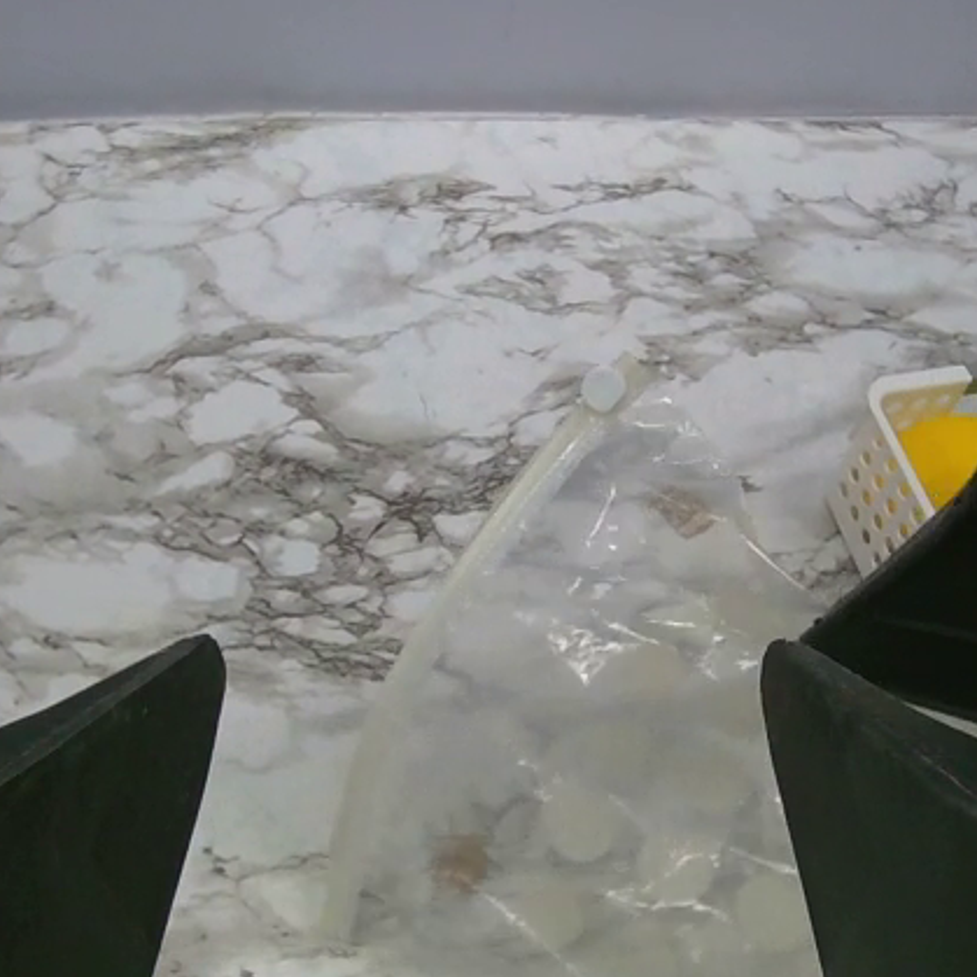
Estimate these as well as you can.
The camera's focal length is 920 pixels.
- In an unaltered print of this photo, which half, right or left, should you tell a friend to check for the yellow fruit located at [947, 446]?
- right
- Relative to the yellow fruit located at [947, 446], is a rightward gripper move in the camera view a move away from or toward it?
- toward
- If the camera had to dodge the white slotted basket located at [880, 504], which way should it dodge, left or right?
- left
